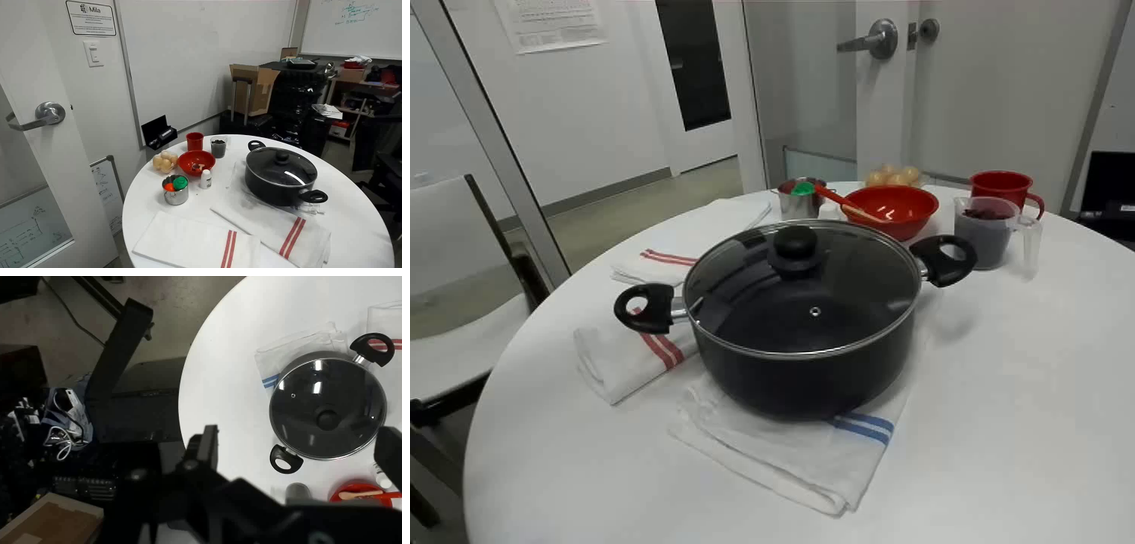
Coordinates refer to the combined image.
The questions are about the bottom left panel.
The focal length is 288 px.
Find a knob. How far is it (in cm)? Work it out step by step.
Pixel: (327, 419)
Opposite edges: (320, 428), (335, 412)
Apparent size = √((335 - 320)² + (428 - 412)²) = 22 px
Physical size ≈ 4.4 cm
Distance = focal length · physical size / apparent size = 288 · 4.4 / 22 = 57.6 cm
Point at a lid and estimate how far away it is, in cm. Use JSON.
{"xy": [335, 387], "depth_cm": 61.8}
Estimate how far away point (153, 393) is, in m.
1.15
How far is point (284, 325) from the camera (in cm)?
69.6
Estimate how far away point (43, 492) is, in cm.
132.6
